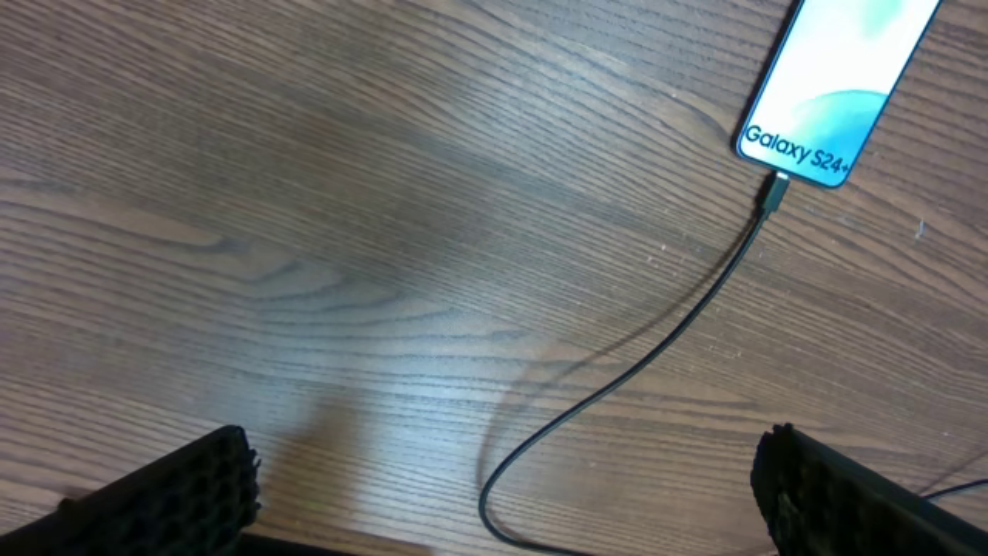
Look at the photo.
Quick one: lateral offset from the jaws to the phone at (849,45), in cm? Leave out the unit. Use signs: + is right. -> 19.1
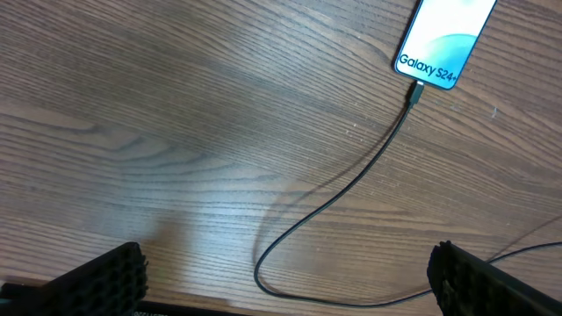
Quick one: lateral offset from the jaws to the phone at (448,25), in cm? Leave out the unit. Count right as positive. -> 16.1
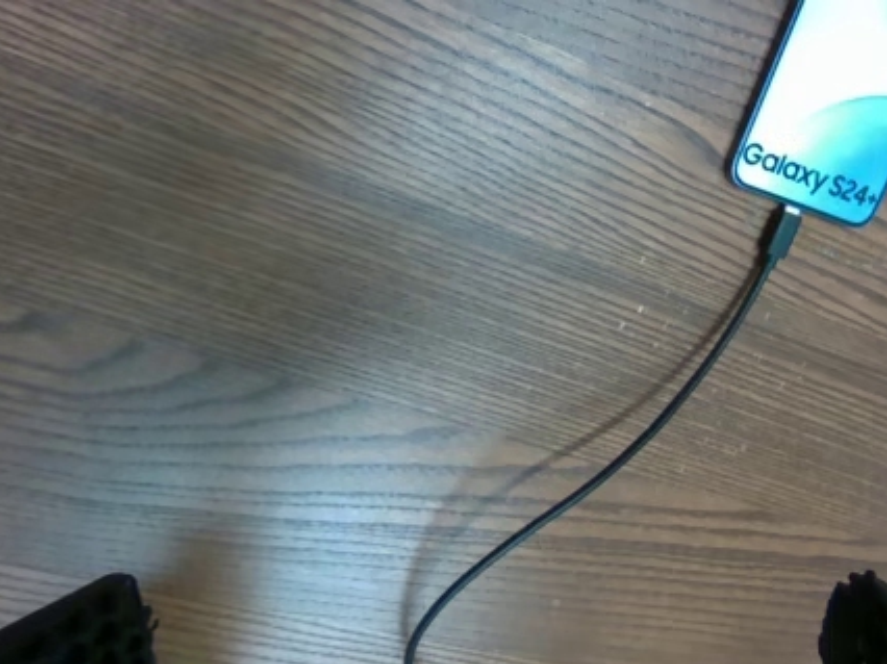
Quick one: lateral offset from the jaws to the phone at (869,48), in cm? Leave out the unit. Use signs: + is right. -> 16.2
